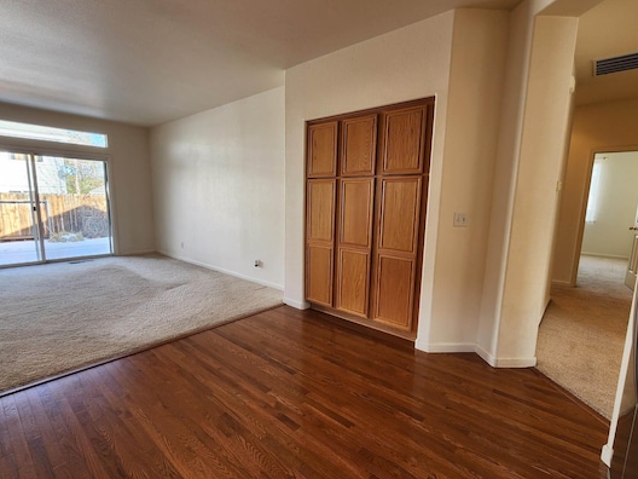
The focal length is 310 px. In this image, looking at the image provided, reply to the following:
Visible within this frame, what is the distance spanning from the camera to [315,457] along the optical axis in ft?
5.13

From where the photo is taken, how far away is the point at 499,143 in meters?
2.58

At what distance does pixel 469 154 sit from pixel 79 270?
6131 millimetres

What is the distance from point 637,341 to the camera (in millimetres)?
1187

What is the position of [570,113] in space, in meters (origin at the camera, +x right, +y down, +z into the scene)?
(3.00, -1.49, 3.88)

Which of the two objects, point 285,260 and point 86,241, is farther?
point 86,241

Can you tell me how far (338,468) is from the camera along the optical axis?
1507 mm

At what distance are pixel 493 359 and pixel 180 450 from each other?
236cm

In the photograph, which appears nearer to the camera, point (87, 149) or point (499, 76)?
point (499, 76)

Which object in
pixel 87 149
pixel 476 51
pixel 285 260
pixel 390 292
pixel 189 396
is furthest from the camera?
pixel 87 149

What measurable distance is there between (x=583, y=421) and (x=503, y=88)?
2389 millimetres

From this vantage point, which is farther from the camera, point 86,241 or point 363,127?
point 86,241

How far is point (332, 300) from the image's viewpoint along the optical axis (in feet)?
11.4

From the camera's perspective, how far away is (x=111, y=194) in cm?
633

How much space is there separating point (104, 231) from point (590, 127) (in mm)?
8903

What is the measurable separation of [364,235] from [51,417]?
8.96 feet

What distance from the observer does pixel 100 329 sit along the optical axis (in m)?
2.99

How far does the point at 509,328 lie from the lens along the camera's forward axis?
2.52 metres

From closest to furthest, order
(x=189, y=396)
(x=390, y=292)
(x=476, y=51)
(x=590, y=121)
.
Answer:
(x=189, y=396), (x=476, y=51), (x=390, y=292), (x=590, y=121)

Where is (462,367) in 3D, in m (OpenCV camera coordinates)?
(1.15, 1.04, 2.52)

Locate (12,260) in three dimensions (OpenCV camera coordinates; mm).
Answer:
(-5488, 393, 5343)

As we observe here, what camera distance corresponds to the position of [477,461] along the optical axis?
1.58 meters

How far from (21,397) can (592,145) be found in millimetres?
7176
